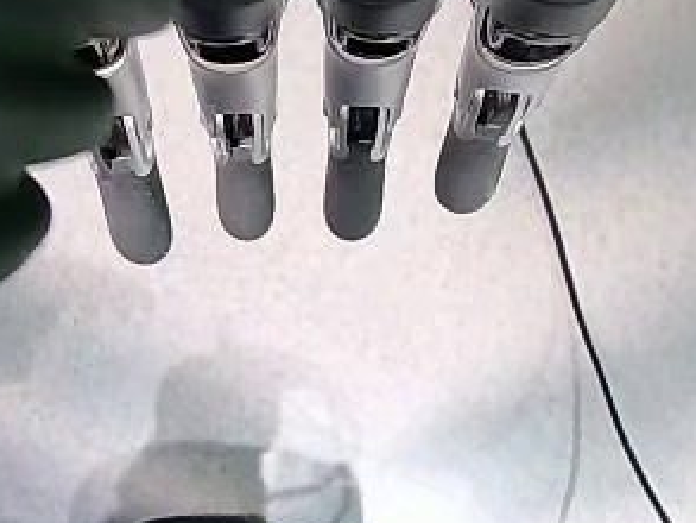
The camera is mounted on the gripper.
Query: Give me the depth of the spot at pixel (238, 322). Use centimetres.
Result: The depth is 50.7 cm.
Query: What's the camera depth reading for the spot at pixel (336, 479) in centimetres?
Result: About 49.2 cm.
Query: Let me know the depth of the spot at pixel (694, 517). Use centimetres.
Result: It's roughly 51.2 cm from the lens.
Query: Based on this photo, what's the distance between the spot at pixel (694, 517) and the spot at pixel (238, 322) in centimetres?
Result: Somewhere around 33.8 cm.
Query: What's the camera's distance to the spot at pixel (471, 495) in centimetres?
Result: Around 50.0 cm.
